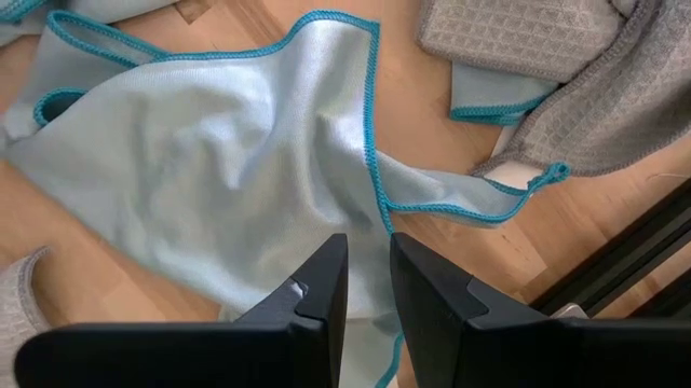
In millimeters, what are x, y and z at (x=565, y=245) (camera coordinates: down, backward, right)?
(36, -240, 152)

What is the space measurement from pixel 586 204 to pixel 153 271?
28.5 centimetres

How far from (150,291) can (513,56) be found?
26.1 cm

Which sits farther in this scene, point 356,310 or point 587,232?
point 587,232

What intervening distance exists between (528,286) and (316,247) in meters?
0.15

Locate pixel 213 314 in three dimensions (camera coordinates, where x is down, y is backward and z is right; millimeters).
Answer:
(80, -229, -86)

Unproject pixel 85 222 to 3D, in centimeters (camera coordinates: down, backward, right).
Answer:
(1.8, -21.3, -15.8)

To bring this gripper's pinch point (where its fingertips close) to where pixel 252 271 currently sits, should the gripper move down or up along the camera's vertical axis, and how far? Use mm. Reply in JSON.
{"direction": "down", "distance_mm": 27}

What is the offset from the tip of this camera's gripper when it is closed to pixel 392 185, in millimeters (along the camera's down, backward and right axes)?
(-22, -88, 16)

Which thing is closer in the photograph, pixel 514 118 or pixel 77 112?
pixel 77 112

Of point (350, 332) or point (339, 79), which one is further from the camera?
point (350, 332)

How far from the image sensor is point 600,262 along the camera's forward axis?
0.23 meters

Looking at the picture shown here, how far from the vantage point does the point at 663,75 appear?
0.552 ft

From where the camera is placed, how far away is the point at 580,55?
181mm

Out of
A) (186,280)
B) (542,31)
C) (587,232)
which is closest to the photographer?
(542,31)

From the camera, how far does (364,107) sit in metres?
0.21

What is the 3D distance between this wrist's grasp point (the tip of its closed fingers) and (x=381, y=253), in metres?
0.10

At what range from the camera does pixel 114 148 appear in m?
0.20

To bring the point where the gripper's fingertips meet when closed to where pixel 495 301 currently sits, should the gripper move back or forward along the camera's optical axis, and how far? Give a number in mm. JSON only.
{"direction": "back", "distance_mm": 44}

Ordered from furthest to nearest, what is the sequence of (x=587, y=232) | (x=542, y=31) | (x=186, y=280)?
(x=587, y=232) → (x=186, y=280) → (x=542, y=31)

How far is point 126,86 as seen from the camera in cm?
18.9

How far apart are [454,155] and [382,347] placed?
13.2 centimetres

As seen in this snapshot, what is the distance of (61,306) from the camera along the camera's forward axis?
22.3 centimetres

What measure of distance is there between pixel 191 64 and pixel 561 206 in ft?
0.83

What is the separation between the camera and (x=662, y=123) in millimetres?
189

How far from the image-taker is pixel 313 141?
188mm

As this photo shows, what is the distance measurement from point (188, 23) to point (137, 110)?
6.3 centimetres
